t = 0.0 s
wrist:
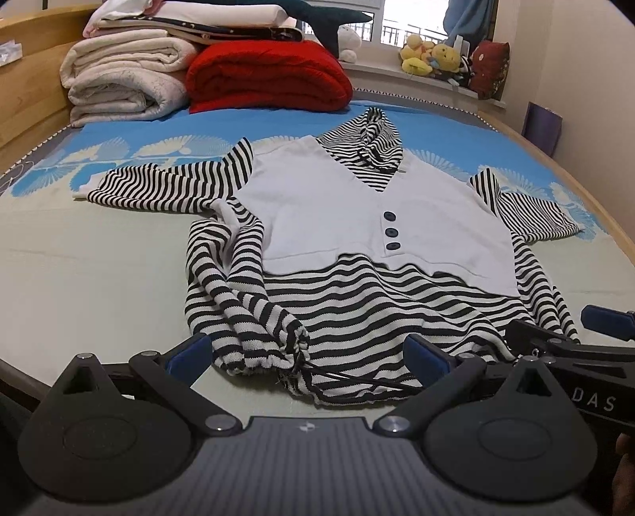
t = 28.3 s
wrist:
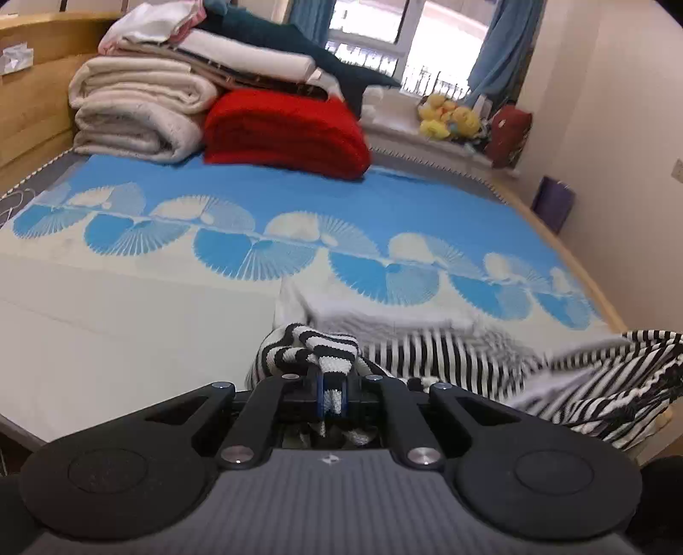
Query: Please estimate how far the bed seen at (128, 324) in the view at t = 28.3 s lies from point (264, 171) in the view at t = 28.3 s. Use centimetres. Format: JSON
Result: {"estimate_cm": 68.8}
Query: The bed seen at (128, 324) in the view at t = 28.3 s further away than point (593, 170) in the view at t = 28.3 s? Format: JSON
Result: {"estimate": false}
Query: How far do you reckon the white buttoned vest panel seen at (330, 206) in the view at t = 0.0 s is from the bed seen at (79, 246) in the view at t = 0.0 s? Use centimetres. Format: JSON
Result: {"estimate_cm": 39.1}
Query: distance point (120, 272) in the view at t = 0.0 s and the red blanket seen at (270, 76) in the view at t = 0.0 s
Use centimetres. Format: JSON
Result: {"estimate_cm": 82.6}
